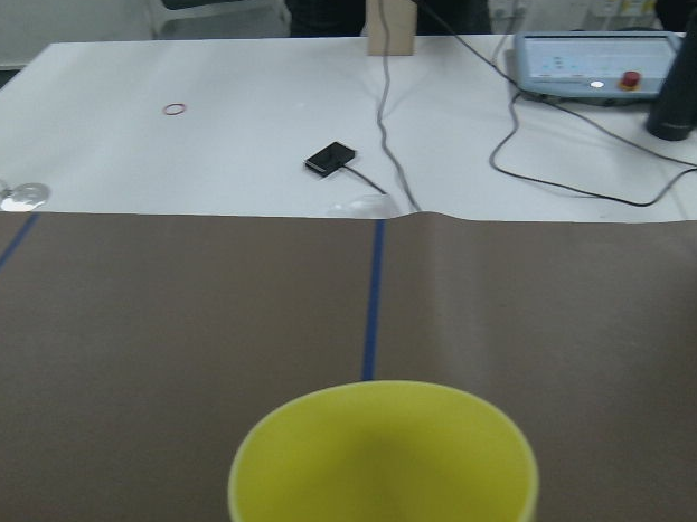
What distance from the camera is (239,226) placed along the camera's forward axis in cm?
58.7

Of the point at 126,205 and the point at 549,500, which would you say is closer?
the point at 549,500

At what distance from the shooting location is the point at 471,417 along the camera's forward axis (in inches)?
5.92

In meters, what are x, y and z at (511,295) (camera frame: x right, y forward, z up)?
(0.152, 0.484, -0.032)

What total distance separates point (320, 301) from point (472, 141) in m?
0.380

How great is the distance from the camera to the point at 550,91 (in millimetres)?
797

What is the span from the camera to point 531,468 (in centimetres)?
13.5

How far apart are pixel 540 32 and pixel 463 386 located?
0.732 meters

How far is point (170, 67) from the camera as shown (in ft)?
2.989

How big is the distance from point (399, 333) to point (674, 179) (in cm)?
42.9

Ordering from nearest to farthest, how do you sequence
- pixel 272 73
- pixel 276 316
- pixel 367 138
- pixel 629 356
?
pixel 629 356 → pixel 276 316 → pixel 367 138 → pixel 272 73

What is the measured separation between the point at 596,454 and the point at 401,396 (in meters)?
0.290

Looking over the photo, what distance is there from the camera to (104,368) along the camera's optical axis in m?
0.466

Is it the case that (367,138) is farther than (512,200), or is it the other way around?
(367,138)

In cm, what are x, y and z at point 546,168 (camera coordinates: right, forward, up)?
(25.7, 67.7, 12.1)

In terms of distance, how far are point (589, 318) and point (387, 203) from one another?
0.258 metres

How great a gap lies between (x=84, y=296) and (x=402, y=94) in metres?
0.561

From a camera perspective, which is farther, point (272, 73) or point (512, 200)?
point (272, 73)

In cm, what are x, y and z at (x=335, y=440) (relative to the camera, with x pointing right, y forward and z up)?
(-0.4, 15.8, -5.5)

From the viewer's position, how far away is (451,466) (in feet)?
0.505

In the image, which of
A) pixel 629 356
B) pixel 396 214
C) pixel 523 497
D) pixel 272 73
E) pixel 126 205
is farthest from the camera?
pixel 272 73

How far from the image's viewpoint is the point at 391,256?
53.2cm

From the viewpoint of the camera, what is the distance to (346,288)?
1.664 ft
